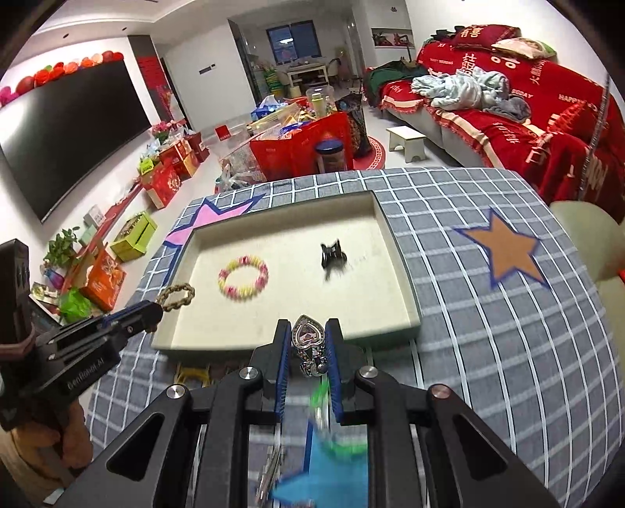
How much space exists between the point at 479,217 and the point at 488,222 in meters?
0.02

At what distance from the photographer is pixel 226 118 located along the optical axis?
149.13 inches

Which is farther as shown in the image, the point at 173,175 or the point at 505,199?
the point at 173,175

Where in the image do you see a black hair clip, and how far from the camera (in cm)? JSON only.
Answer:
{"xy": [333, 256], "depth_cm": 28.6}

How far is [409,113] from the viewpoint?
145.3cm

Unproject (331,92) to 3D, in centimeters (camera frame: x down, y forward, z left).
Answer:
(-88.2, 97.4, -12.7)

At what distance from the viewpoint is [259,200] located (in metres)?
0.44

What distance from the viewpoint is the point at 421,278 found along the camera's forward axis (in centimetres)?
25.0

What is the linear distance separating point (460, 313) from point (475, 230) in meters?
0.14

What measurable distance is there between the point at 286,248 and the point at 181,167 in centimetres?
245.6

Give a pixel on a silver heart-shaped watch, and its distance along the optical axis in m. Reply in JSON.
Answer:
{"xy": [309, 337], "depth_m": 0.119}

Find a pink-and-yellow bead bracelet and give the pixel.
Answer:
(243,276)

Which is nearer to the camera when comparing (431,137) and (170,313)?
(170,313)

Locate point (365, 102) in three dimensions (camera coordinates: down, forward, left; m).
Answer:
(-2.315, 2.739, -0.828)

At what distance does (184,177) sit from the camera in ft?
7.31

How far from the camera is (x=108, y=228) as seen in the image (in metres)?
1.36

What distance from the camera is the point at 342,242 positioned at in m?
0.31

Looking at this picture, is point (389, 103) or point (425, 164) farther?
point (389, 103)

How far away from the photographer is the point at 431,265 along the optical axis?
0.846 ft

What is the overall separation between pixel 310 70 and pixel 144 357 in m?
5.88
